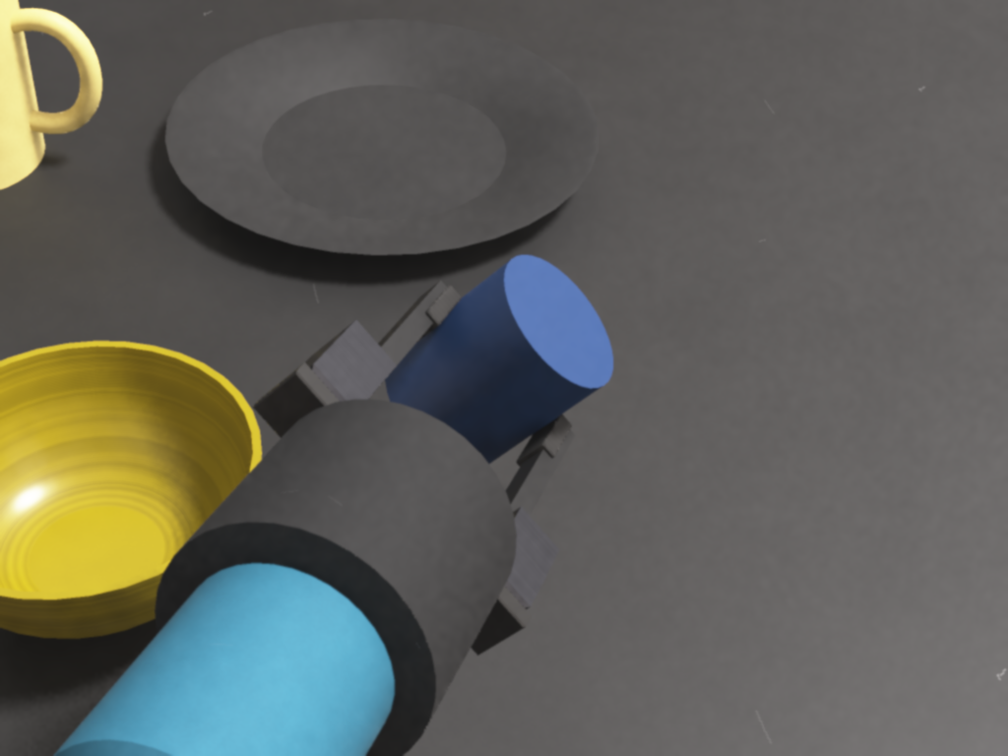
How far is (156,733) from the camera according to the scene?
284 millimetres

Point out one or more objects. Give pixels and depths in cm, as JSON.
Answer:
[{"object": "mug", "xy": [21, 94], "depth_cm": 71.6}, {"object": "cylinder", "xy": [507, 357], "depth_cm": 44.9}]

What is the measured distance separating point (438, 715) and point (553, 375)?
0.450 ft

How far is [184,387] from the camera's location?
1.868 feet

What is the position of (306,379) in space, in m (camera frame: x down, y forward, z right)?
(0.000, 0.389, -0.050)

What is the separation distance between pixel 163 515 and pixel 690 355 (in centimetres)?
23.4

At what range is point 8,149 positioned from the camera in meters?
0.721

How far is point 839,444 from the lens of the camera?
621mm

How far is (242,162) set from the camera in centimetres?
74.0

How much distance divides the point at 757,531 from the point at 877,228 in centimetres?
21.7

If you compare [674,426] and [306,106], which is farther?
[306,106]

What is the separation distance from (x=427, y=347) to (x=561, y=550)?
13.5 centimetres

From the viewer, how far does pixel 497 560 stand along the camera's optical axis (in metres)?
0.375

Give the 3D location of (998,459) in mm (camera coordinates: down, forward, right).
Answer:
(33, 619, 201)

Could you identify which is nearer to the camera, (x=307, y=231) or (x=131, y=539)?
(x=131, y=539)

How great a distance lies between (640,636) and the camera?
543mm

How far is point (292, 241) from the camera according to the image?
2.226ft

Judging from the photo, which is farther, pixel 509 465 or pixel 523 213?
pixel 523 213
